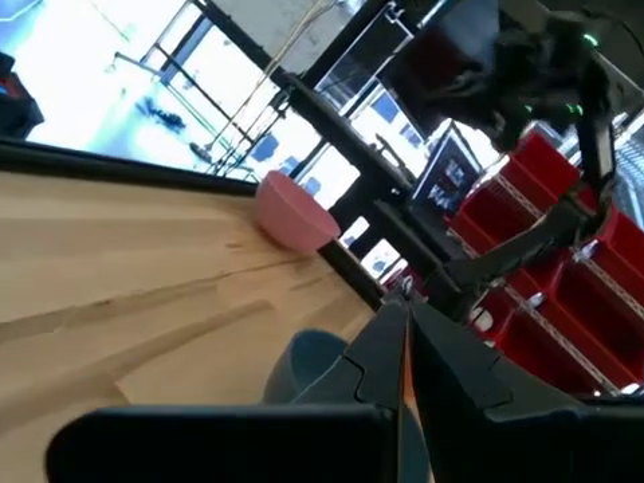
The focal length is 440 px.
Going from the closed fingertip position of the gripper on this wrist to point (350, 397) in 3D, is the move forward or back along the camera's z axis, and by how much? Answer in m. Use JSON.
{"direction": "back", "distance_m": 0.048}

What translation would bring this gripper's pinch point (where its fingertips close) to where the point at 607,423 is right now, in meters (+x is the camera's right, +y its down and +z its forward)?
(0.003, -0.006, -0.076)

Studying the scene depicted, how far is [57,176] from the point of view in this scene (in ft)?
1.410

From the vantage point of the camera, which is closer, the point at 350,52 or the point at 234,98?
the point at 350,52

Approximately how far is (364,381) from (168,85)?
161.25 inches

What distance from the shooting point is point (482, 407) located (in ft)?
0.183

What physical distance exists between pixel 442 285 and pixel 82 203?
53.5cm

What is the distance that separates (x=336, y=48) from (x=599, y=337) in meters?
1.803

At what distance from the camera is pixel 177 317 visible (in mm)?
390

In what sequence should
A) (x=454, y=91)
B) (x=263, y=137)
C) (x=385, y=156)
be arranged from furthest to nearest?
1. (x=263, y=137)
2. (x=385, y=156)
3. (x=454, y=91)

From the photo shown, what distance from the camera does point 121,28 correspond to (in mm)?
3713

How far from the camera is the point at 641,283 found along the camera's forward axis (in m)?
1.945

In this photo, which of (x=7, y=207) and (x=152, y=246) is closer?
(x=7, y=207)

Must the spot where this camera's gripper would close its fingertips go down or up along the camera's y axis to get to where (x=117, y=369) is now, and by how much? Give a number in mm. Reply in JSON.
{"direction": "down", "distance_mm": 66}

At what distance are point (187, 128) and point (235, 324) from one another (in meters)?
3.392

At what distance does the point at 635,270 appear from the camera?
1.955 m

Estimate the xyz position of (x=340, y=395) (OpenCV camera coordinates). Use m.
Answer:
(0.003, 0.022, 0.061)

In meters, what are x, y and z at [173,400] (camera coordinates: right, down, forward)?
(-0.104, 0.112, 0.314)

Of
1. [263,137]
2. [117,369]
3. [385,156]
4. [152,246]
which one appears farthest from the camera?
[263,137]

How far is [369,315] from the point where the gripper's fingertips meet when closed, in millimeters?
677

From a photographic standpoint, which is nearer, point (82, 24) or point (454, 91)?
point (454, 91)

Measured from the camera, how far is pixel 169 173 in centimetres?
57.1

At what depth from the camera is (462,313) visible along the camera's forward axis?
0.731 metres

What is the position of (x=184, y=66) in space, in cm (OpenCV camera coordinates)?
(-113.0, -145.1, 370.1)

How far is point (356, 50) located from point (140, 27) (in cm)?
308.4

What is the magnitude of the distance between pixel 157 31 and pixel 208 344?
3954mm

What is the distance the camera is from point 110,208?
451mm
